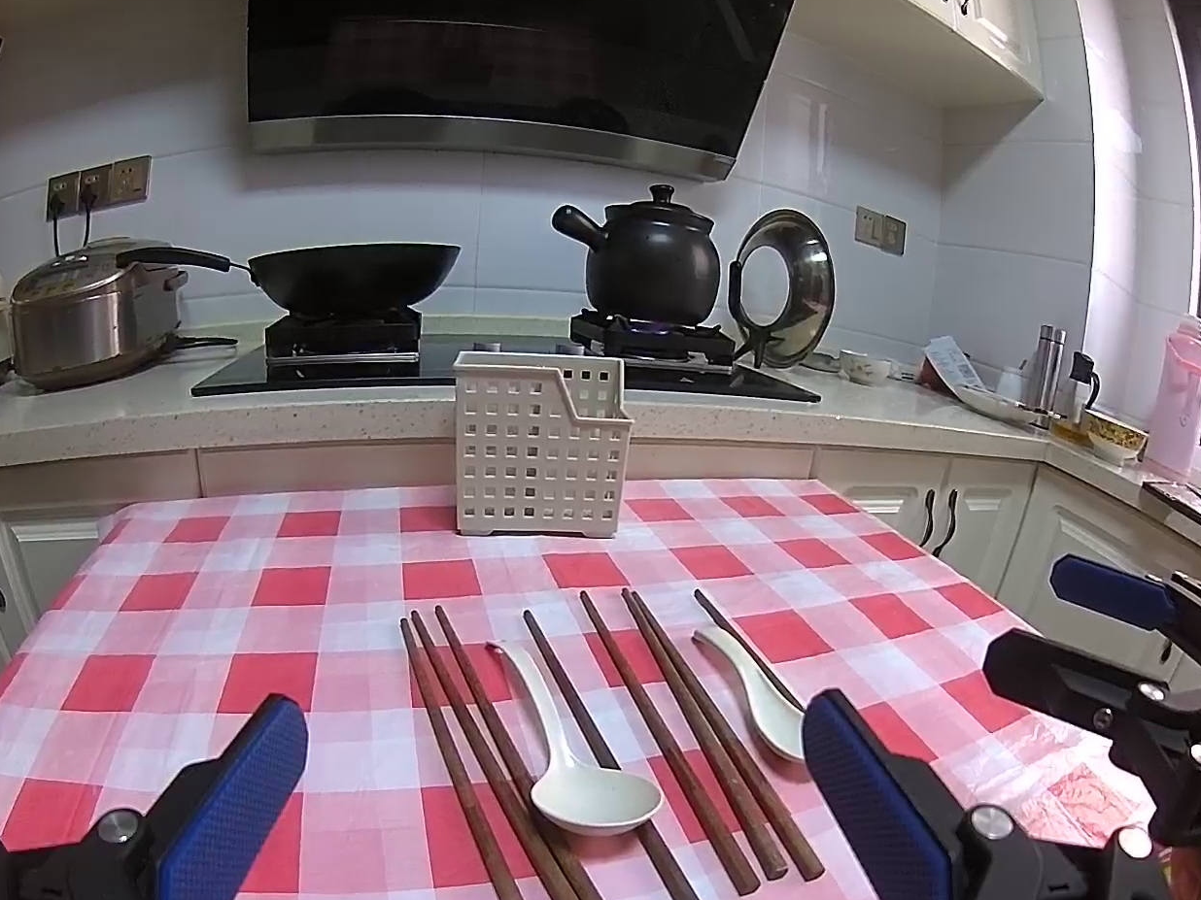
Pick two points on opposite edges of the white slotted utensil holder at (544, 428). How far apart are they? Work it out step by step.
True size ≈ 14.0 cm
Edges: (456, 442), (627, 445)
Size in the image = √((627 − 456)² + (445 − 442)²) = 171 px
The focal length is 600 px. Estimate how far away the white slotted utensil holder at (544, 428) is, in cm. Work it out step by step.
Distance = focal length × true size / size in the image = 600 × 14.0 / 171 = 49.1 cm
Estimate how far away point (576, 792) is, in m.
0.251
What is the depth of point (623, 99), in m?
0.853
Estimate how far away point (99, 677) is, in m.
0.287
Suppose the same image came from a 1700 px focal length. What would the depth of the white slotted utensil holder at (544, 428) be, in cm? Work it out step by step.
Distance = focal length × true size / size in the image = 1700 × 14.0 / 171 = 139.2 cm
